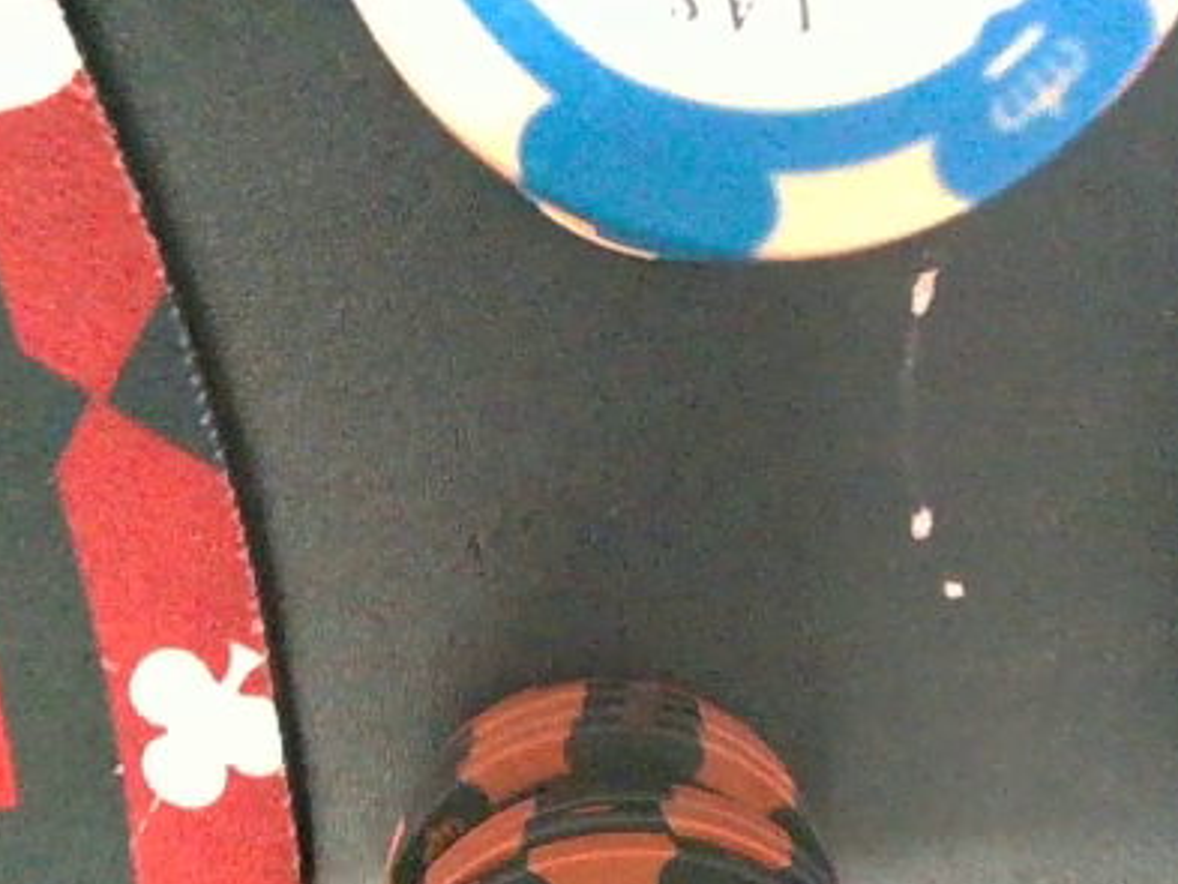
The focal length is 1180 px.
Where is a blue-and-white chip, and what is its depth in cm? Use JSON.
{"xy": [780, 19], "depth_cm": 4.9}
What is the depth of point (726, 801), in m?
0.09
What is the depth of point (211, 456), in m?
0.10
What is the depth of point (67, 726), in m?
0.10
